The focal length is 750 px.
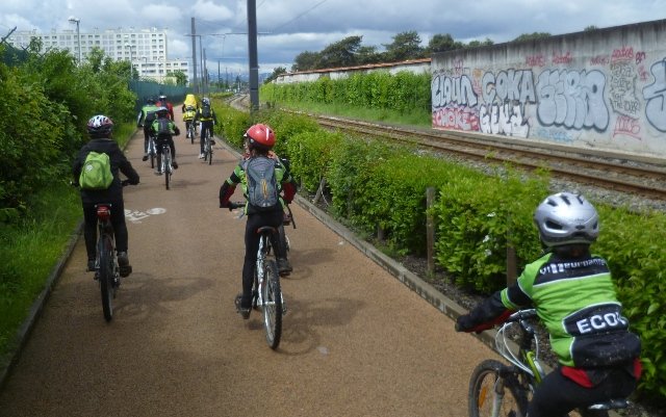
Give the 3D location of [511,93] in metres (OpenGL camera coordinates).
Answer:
(6.25, 4.05, -26.30)

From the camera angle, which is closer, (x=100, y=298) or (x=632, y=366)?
(x=632, y=366)

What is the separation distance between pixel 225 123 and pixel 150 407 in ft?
71.8

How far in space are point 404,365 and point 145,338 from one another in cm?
219

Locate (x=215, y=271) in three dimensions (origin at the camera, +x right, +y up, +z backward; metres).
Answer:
(-1.30, -0.70, -8.33)

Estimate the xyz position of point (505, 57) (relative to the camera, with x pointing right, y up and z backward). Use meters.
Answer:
(6.14, 5.38, -26.73)

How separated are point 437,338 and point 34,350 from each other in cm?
319

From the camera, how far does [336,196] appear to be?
10.5 m

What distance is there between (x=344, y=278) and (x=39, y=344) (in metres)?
3.15

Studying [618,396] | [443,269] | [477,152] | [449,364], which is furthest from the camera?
[477,152]

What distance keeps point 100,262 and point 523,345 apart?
414 cm

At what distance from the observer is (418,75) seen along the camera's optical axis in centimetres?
3750

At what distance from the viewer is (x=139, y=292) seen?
24.8 feet

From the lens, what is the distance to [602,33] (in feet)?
68.9

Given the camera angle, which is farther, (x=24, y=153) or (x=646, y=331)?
(x=24, y=153)

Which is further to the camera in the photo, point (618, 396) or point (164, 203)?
point (164, 203)

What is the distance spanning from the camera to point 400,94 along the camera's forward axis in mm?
38906

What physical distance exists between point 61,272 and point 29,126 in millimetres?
2510

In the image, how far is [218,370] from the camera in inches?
214

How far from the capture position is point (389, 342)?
19.5 feet

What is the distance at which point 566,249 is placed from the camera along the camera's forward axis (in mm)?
3154

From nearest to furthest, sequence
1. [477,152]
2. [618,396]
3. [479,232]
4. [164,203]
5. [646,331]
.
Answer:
[618,396]
[646,331]
[479,232]
[164,203]
[477,152]

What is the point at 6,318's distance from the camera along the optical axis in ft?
20.4
